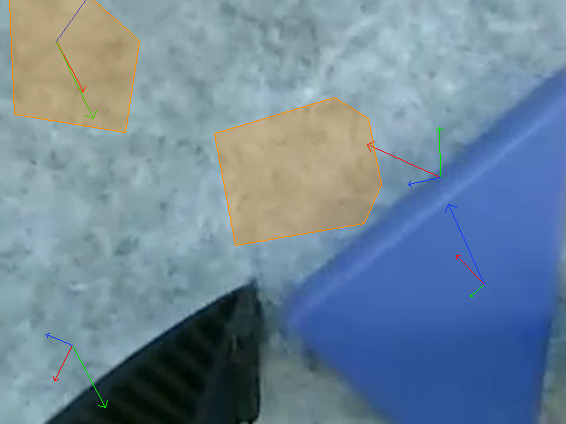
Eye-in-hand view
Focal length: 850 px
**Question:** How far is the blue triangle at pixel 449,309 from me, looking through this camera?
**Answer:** It's roughly 111 millimeters from the lens.

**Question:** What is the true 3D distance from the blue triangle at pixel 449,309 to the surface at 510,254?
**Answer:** Looks like 11 millimeters.

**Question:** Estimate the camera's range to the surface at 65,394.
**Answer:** 128 millimeters or so.

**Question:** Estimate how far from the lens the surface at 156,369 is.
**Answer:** Looks like 106 millimeters.

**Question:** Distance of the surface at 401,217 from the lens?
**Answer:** Around 108 millimeters.

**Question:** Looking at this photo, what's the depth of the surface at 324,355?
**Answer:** About 115 millimeters.

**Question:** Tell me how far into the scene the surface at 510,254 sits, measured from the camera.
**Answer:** Its depth is about 106 millimeters.

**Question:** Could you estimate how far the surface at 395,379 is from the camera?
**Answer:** Around 116 millimeters.

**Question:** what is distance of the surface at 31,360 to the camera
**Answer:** 126 millimeters.

